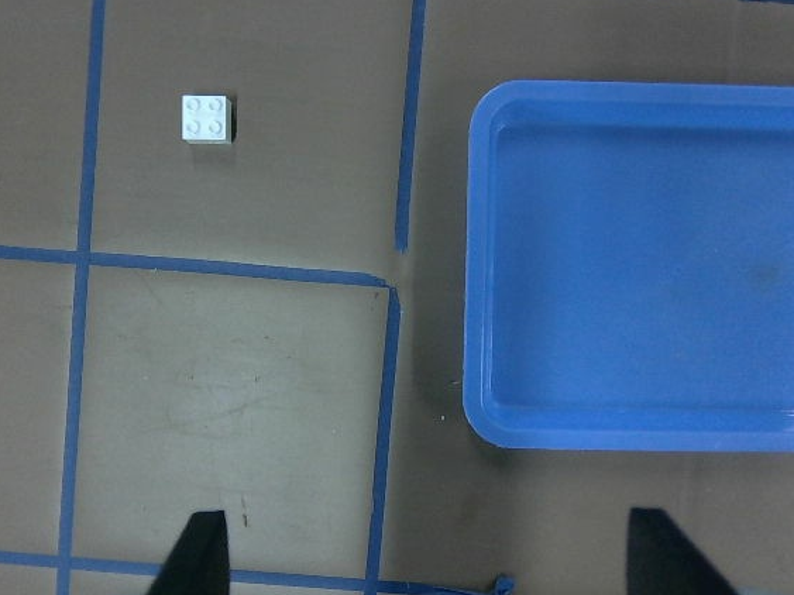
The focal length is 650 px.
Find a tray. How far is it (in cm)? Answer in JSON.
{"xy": [648, 310], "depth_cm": 50.6}
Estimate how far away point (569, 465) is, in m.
0.512
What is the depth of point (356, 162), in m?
0.502
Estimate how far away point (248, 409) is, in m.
0.509
